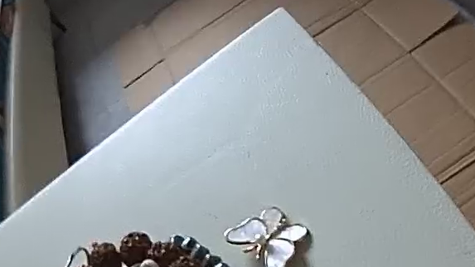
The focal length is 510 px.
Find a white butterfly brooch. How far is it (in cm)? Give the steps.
Position in the image: (269, 243)
Endpoints: (253, 253), (284, 213)
Apparent size = √((284 - 253)² + (253 - 213)²) = 51 px
True size ≈ 2.5 cm
Depth = focal length · true size / apparent size = 510 · 2.5 / 51 = 25.0 cm
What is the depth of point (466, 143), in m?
0.682
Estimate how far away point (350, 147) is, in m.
0.248
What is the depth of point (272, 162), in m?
0.273
